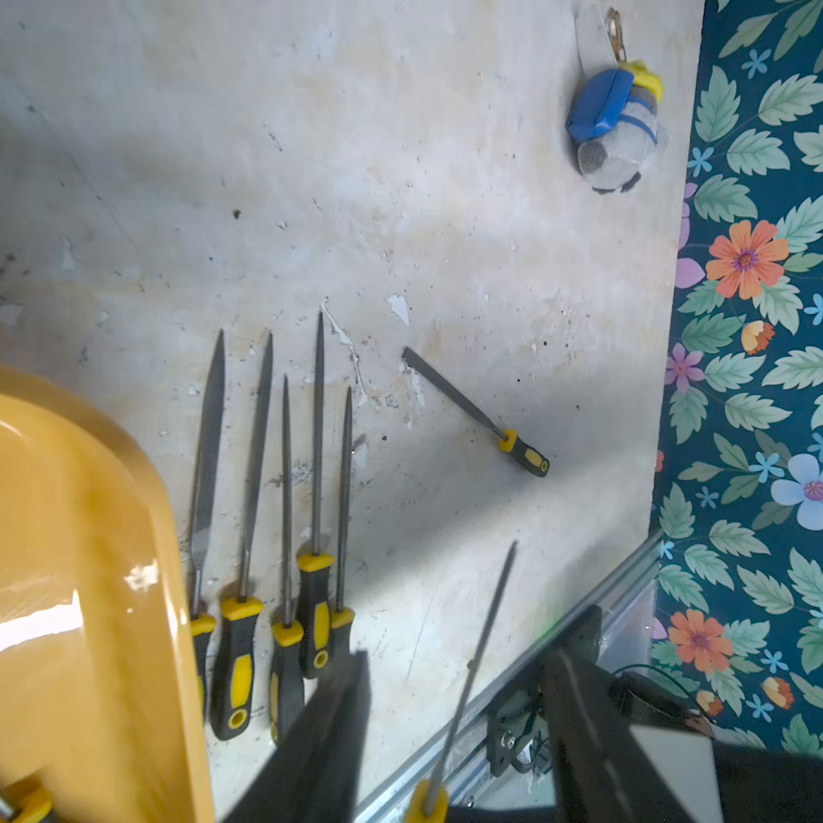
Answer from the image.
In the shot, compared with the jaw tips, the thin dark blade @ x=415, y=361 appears higher.
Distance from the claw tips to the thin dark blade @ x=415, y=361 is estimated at 0.204 m.
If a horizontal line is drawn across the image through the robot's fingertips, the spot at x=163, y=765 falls below it.
